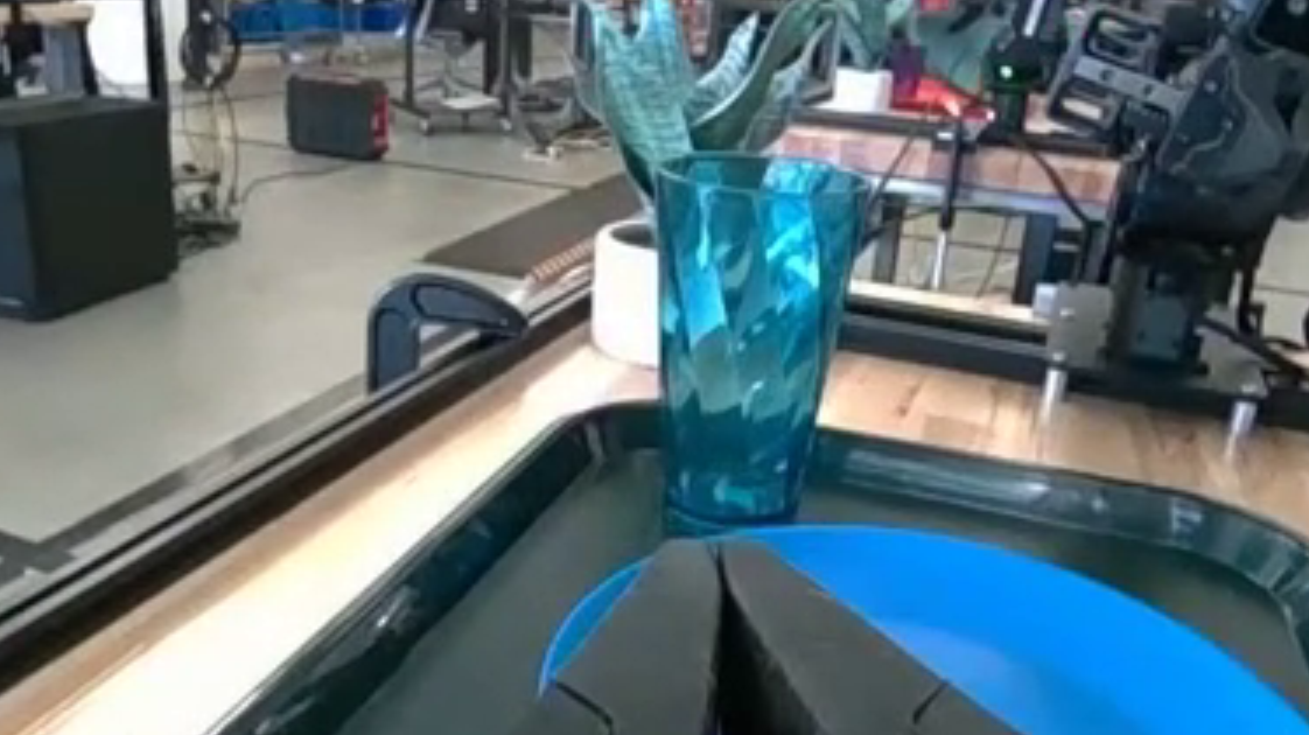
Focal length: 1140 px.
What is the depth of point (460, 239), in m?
4.479
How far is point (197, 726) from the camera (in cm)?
36.8
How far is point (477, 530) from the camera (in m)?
0.474
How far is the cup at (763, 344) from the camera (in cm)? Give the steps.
Actual size ≈ 7.5 cm
Endpoints: (663, 344), (834, 344)
Size in pixels = 834 − 663 = 171 px
Distance from the camera = focal length × actual size / size in pixels = 1140 × 7.5 / 171 = 50.0 cm
